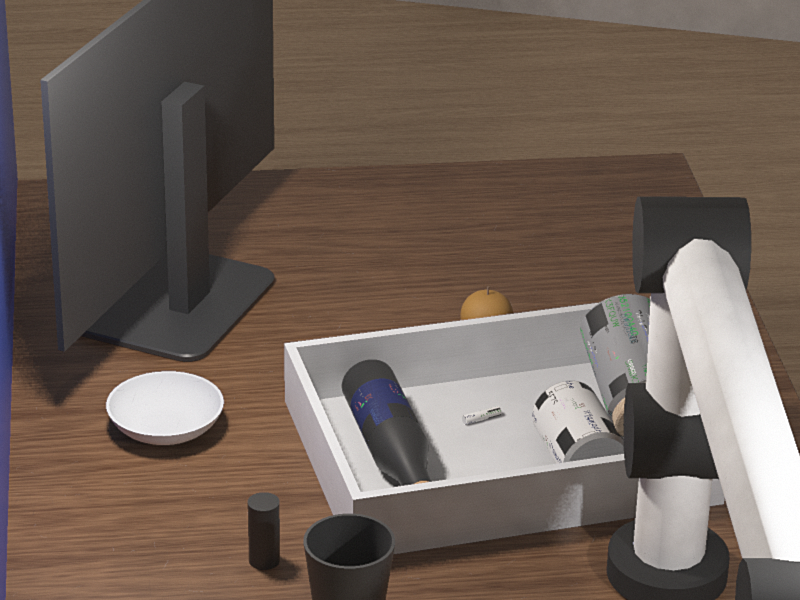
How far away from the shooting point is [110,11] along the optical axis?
518.7cm

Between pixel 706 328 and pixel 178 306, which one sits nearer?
pixel 706 328

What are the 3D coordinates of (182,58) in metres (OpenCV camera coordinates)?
(-0.243, -0.270, 2.735)

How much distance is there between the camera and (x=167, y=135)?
8.941ft

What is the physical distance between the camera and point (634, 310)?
2.56 meters

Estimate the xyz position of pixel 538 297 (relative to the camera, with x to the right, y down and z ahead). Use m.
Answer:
(0.165, -0.003, 2.903)

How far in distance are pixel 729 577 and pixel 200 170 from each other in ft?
2.55

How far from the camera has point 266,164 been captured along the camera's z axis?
460.4cm

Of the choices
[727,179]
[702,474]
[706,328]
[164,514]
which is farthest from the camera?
[727,179]

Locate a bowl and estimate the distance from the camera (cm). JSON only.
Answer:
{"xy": [165, 407], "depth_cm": 267.9}

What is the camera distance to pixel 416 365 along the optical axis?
2712 mm

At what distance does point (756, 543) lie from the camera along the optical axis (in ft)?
6.58

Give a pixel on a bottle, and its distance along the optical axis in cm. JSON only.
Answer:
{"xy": [387, 421], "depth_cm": 256.1}

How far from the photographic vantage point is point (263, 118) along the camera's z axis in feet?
9.79

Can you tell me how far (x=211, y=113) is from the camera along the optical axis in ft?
9.31

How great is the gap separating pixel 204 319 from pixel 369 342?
24.4 centimetres

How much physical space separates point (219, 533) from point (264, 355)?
1.122 feet

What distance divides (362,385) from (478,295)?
236 mm

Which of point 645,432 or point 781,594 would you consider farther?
point 645,432
